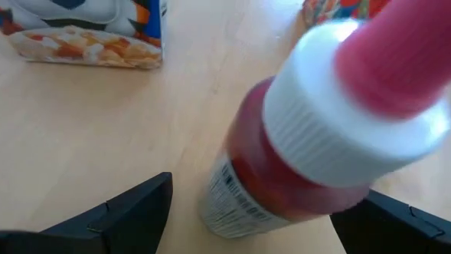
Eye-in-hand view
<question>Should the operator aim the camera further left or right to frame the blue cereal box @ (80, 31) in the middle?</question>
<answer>left</answer>
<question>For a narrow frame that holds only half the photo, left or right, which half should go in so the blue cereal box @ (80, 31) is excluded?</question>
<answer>right</answer>
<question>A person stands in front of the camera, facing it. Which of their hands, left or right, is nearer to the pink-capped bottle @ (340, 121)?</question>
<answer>left</answer>
